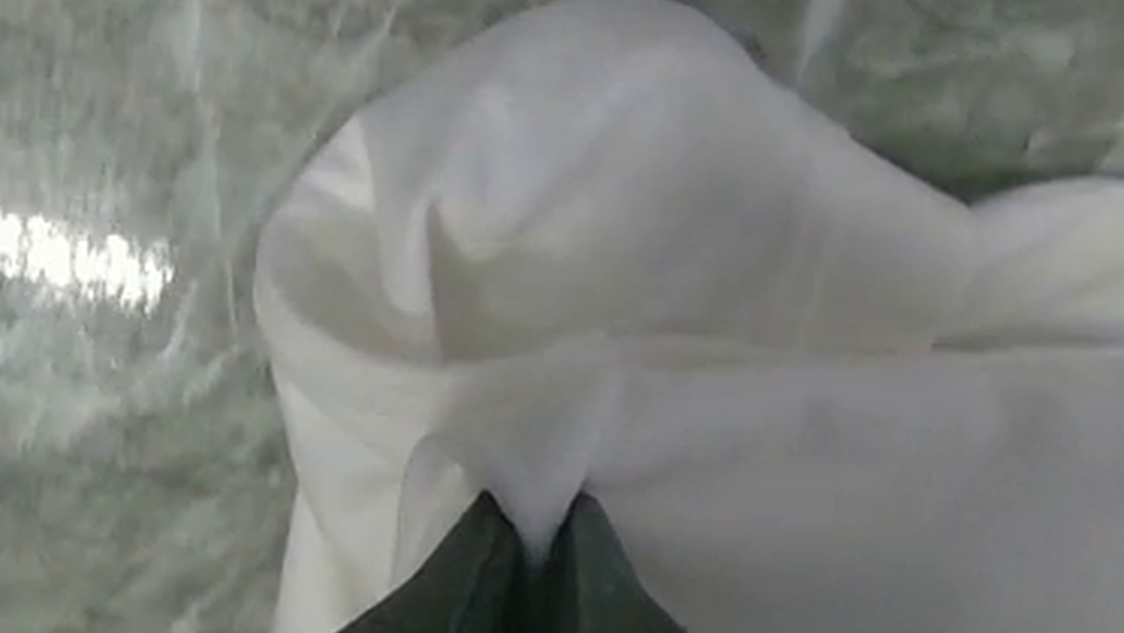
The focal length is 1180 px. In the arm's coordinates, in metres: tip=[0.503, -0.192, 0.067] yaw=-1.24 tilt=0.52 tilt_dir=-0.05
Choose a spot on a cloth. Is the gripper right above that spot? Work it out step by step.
Cloth: at (1080, 459)
Going straight down, the gripper lands at: (493, 366)
Gap right in the image ≈ 0.092 m
Gap up in the image ≈ -0.013 m
Image right, in the arm's axes = (cos(yaw), sin(yaw)) = (cos(-1.24), sin(-1.24)) = (0.325, -0.946)
Image up, in the arm's axes = (-sin(yaw), cos(yaw)) = (0.946, 0.325)
Move = gap right × image right + gap up × image up = 0.092 × (0.325, -0.946) + (-0.013) × (0.946, 0.325) = (0.018, -0.091) m
Goal = tip + move = (0.503, -0.192) + (0.018, -0.091) = (0.521, -0.283) m
Distance to move = √(0.018² + (-0.091)²) = 0.093 m
Lined up (within 0.02 m)? 0.093 ≥ 0.02, so no
